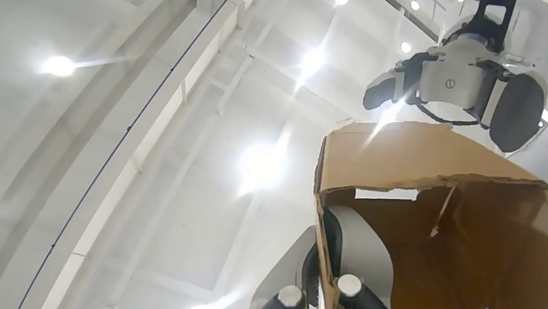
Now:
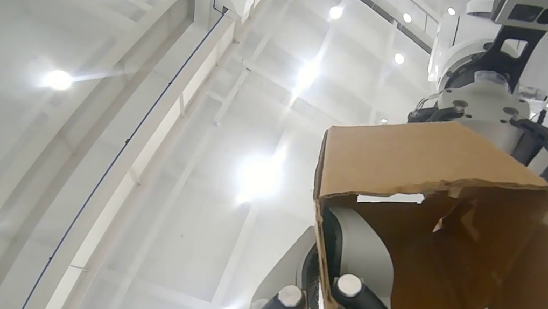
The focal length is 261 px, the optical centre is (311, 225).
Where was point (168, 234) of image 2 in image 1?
[170, 223]
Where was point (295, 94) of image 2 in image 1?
[299, 83]
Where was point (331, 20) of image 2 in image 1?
[337, 7]
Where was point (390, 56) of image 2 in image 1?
[396, 45]
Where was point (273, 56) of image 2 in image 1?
[277, 43]
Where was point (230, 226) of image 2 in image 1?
[231, 216]
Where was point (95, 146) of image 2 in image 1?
[97, 134]
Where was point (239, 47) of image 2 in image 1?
[242, 34]
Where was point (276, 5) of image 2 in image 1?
out of view
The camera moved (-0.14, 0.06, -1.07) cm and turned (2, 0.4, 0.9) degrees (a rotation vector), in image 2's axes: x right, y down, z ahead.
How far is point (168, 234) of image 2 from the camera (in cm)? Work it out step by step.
In image 1: (170, 223)
Lens distortion: small
With the camera's turn undone = (170, 223) rotated by (-2, -0.4, -0.9) degrees = (168, 234)
Disparity in x = 168 - 168 = 0 px, too small to triangulate
Estimated depth: about 412.3 cm
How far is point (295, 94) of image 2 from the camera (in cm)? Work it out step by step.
In image 1: (299, 83)
Lens distortion: small
With the camera's turn undone = (299, 83) rotated by (-2, -0.4, -0.9) degrees = (295, 95)
Disparity in y = 95 - 94 = 1 px, too small to triangulate
Estimated depth: about 458.4 cm
